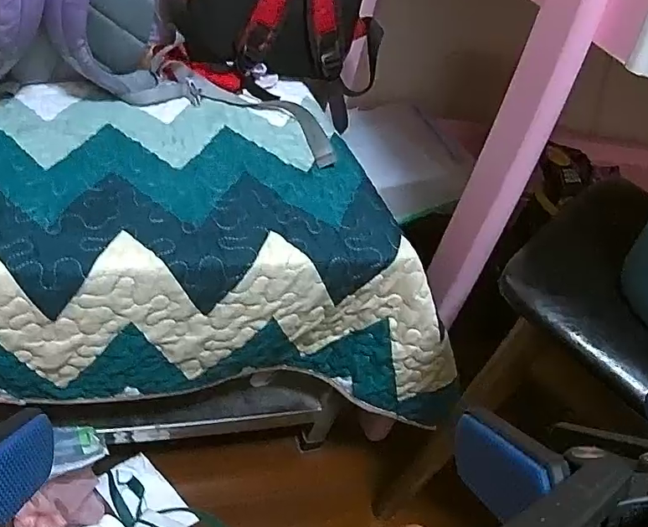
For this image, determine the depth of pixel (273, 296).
24.2 in.
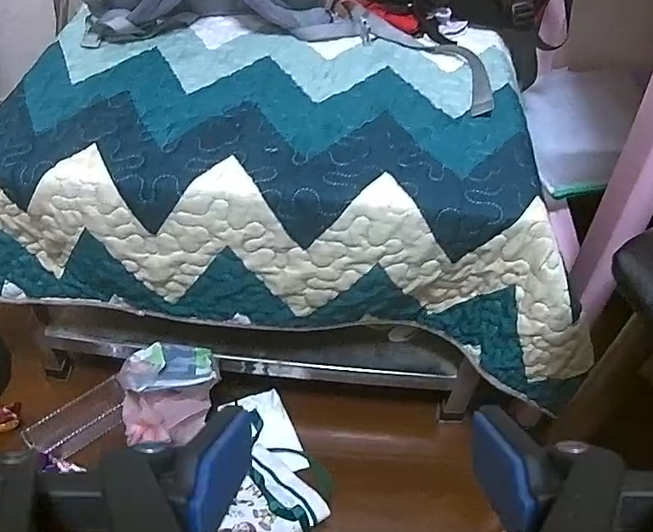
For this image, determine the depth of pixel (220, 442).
4.2 in.
